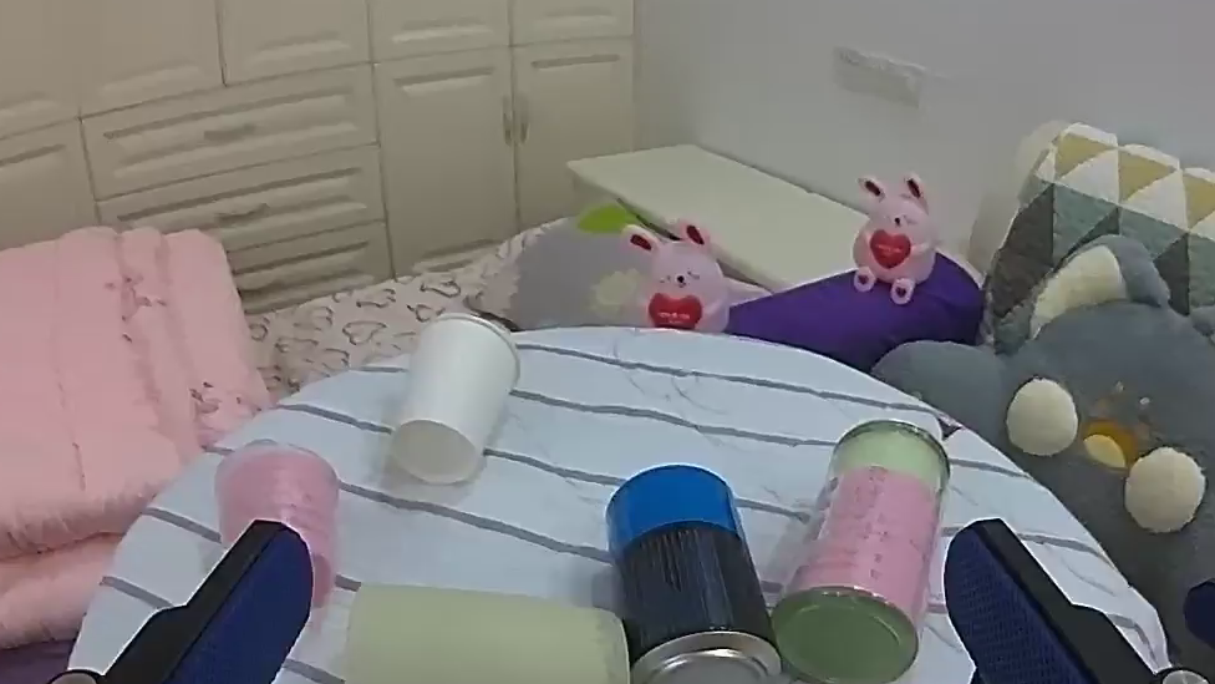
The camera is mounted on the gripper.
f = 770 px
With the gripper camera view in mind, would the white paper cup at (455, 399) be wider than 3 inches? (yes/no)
No.
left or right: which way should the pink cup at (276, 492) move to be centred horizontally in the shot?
Right.
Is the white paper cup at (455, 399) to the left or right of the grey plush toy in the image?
Left.
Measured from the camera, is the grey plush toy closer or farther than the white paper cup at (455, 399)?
Farther.
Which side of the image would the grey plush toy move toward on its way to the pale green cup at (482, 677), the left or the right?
Left.
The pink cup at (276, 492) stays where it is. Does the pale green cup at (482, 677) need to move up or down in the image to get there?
Up.
